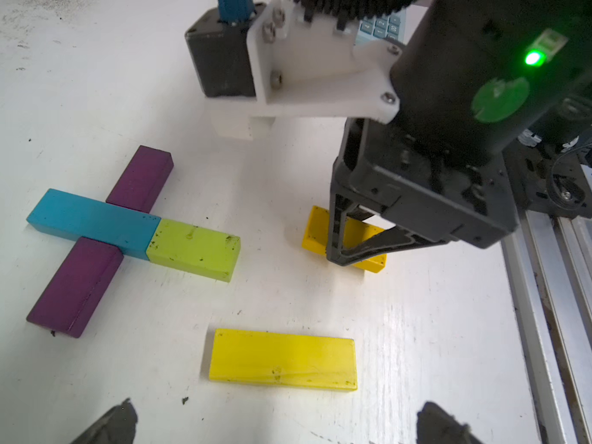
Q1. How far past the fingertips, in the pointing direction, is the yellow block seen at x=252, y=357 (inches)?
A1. 2.8

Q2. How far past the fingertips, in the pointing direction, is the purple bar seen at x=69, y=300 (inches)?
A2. 3.5

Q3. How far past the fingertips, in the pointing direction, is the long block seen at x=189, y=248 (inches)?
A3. 4.9

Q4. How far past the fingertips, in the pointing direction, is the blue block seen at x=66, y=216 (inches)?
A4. 5.4

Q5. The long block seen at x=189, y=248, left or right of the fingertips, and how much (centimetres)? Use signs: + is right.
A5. -6.1

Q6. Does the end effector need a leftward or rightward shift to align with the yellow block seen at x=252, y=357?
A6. left

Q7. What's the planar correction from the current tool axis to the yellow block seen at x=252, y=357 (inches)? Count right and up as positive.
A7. -0.6, -1.8

